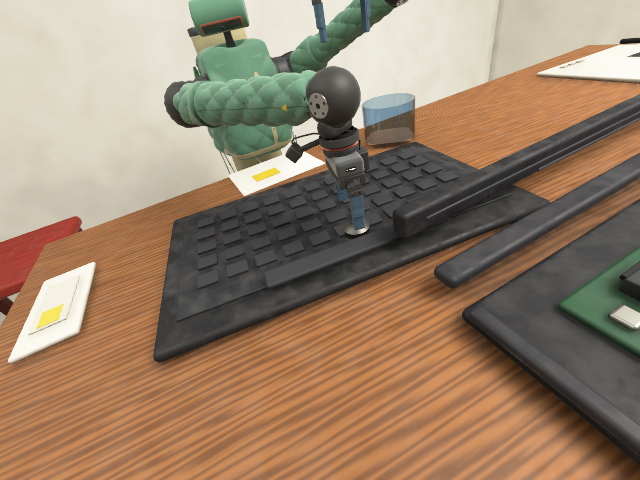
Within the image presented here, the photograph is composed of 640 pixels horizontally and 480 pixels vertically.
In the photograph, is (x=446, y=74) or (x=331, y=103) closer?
(x=331, y=103)

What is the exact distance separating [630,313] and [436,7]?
10.435 feet

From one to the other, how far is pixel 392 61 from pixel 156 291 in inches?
112.09

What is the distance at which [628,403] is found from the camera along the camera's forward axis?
30.8 cm

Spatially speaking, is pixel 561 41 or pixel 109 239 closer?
pixel 109 239

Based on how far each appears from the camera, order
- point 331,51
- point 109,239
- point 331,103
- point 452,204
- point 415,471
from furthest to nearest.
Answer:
point 331,51
point 109,239
point 452,204
point 331,103
point 415,471

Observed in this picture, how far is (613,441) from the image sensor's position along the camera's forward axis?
29.5cm

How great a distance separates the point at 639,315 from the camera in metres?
0.36

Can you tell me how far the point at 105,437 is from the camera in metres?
0.41

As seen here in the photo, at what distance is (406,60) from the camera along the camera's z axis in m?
2.72

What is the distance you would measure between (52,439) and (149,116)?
7.040 feet

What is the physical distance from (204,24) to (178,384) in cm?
123.8

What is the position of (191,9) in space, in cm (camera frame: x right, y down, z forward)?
(-47.0, -84.4, 107.7)

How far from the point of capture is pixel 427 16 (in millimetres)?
2611

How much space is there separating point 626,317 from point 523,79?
4.641 feet

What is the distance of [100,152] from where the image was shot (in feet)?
6.62

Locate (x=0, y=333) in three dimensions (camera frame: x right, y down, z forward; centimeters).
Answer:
(-67.7, 19.8, 62.4)

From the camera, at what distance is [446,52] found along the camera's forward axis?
9.419 feet

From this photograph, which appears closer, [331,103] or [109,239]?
[331,103]

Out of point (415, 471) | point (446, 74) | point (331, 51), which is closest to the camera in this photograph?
point (415, 471)

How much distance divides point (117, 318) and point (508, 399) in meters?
0.68

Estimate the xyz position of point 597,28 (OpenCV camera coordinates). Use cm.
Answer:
(220.4, -168.0, 233.8)

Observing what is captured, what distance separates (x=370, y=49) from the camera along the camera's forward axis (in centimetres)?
252.1
